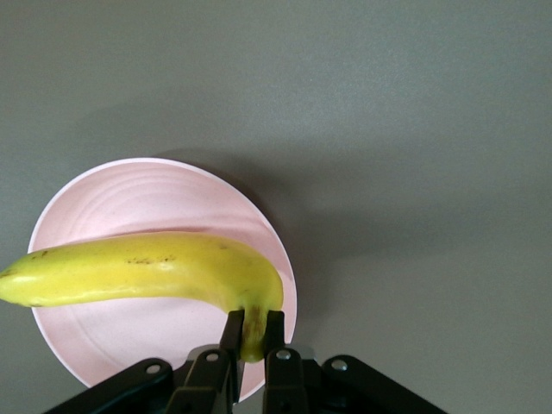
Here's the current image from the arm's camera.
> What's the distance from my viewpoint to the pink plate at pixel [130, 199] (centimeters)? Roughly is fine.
24 centimeters
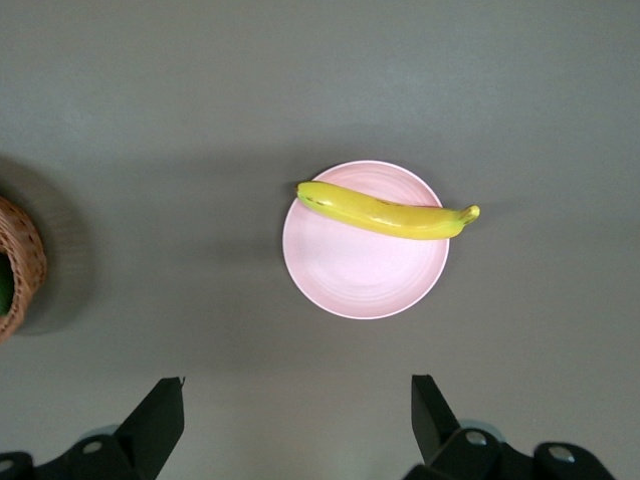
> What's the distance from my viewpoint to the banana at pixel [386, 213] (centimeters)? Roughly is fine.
43 centimeters
